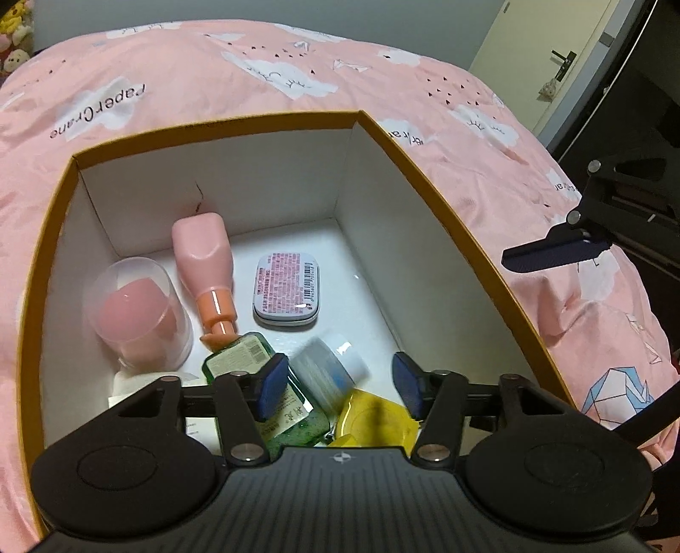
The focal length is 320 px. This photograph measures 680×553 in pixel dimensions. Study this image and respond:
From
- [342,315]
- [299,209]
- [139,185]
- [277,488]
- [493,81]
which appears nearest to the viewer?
[277,488]

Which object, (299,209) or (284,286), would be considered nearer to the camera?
(284,286)

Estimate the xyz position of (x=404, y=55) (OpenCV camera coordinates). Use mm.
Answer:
(208, -760, 844)

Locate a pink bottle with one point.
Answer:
(206, 264)

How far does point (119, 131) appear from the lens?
30.8 centimetres

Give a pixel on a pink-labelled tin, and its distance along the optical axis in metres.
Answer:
(287, 287), 0.226 metres

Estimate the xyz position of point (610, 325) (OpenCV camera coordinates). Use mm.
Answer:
(265, 41, 228)

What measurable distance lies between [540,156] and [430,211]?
31.75 inches

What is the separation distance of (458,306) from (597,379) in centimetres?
18.8

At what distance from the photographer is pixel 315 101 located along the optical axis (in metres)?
0.487

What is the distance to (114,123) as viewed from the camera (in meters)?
0.309

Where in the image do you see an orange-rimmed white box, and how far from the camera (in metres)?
(418, 248), 0.196 metres

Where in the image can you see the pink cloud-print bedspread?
[213,77]

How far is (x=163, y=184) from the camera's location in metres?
0.192

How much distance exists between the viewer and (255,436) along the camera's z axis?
67mm

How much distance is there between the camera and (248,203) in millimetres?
243

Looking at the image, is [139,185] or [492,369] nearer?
[492,369]

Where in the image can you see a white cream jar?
(330, 374)

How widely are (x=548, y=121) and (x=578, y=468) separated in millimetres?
2249

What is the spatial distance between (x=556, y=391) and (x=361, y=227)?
7.55 inches

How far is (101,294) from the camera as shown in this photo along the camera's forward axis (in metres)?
0.154

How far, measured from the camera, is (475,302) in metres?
0.155

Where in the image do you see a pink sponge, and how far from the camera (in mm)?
[136, 315], 154 mm
